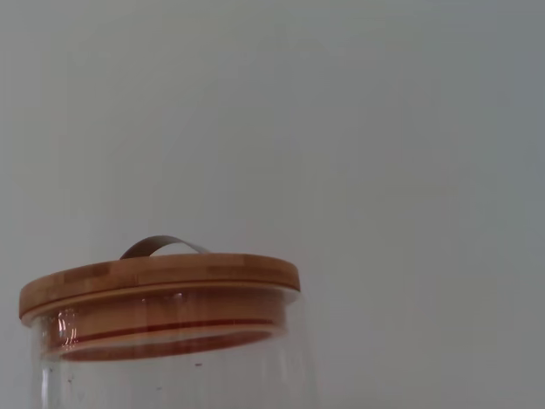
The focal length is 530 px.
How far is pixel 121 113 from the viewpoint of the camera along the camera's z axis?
464mm

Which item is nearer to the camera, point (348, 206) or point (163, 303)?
point (163, 303)

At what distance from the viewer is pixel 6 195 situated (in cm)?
50.1

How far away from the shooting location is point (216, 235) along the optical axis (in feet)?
1.372

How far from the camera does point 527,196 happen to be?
13.80 inches

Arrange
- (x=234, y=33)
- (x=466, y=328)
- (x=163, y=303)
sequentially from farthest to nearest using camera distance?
1. (x=234, y=33)
2. (x=466, y=328)
3. (x=163, y=303)

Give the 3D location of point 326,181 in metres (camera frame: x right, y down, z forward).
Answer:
(0.041, -0.017, 0.398)

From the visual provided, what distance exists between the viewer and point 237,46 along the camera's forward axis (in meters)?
0.444

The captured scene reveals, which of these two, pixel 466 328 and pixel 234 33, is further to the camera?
pixel 234 33

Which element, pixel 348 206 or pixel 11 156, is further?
pixel 11 156

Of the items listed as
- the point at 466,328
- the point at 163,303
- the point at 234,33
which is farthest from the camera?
the point at 234,33

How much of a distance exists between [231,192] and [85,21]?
0.223m

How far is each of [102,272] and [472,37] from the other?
30.8cm

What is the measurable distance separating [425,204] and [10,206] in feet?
1.230

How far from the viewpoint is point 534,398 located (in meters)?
0.329

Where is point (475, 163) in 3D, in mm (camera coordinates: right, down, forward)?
(140, -28, 366)

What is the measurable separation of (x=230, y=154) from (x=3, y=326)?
280 mm

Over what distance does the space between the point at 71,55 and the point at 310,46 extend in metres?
0.224

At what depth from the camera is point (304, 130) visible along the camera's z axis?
411mm

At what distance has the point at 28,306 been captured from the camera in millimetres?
242

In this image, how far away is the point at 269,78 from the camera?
16.88 inches

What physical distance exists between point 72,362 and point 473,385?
0.245 meters

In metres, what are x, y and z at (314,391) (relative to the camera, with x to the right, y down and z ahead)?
(0.029, 0.132, 0.372)
